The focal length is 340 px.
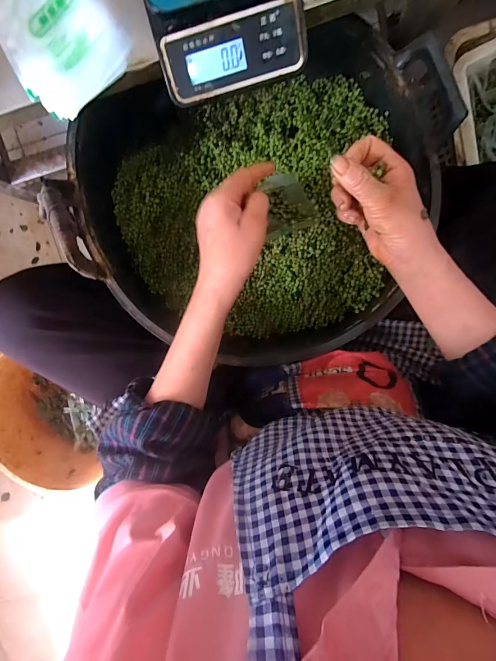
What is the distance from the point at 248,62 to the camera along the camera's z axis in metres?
0.356

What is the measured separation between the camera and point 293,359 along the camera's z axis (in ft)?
1.431

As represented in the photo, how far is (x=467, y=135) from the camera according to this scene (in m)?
0.543

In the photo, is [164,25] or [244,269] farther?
[164,25]

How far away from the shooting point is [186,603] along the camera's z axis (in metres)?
0.190

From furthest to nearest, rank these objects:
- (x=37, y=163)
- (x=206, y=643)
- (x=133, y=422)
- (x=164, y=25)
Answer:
1. (x=37, y=163)
2. (x=164, y=25)
3. (x=133, y=422)
4. (x=206, y=643)

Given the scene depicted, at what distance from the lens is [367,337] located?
467mm

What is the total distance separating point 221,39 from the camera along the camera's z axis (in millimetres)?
345

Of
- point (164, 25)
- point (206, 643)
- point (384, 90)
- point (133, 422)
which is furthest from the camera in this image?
point (384, 90)

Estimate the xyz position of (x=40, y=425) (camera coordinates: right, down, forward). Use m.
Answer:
(-0.562, 0.256, 0.890)

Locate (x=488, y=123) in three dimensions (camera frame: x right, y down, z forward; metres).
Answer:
(0.386, -0.333, 0.562)

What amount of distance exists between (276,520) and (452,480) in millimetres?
110

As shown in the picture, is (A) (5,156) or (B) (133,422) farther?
(A) (5,156)

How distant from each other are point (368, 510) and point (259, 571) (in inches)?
2.75

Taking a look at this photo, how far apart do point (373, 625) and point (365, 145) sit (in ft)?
1.128

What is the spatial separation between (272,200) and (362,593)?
1.123ft

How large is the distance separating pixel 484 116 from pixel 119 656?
79.7 cm

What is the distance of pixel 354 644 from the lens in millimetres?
144

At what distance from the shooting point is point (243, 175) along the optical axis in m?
0.307

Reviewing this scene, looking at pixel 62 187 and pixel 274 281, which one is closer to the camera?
pixel 62 187

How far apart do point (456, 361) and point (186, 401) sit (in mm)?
261

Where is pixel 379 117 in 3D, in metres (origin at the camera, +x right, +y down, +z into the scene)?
(0.184, -0.300, 0.483)

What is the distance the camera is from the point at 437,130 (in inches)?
16.23
